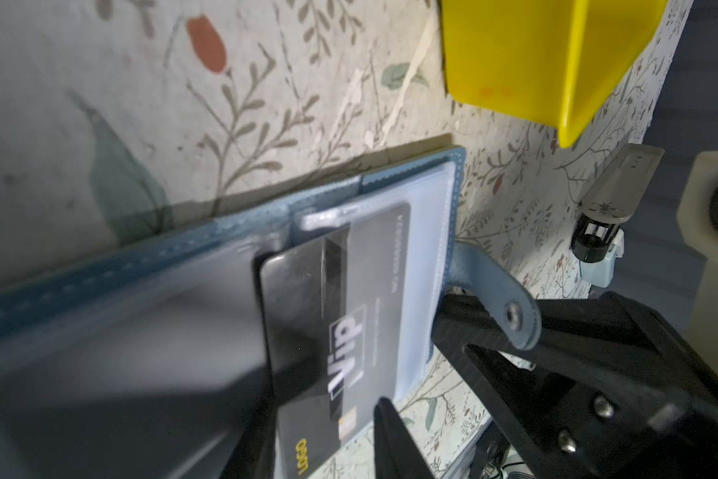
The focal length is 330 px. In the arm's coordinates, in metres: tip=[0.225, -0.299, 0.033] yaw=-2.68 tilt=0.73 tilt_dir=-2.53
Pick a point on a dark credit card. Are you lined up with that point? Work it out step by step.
Dark credit card: at (334, 282)
Going straight down, the gripper lands at: (304, 399)
Gap right in the picture: about 0.012 m
Gap up in the picture: about 0.034 m
Picture right, in the arm's axes = (cos(yaw), sin(yaw)) = (cos(-2.68), sin(-2.68)) = (-0.895, -0.445)
Picture up, in the arm's axes = (-sin(yaw), cos(yaw)) = (0.445, -0.895)
Move = gap right * picture right + gap up * picture up = 0.012 * (-0.895, -0.445) + 0.034 * (0.445, -0.895) = (0.004, -0.036) m
Target = tip + move = (0.225, -0.299) + (0.004, -0.036) = (0.229, -0.335) m
Distance to move = sqrt(0.004^2 + (-0.036)^2) = 0.036 m
Lined up (within 0.02 m)? 0.036 >= 0.02, so no
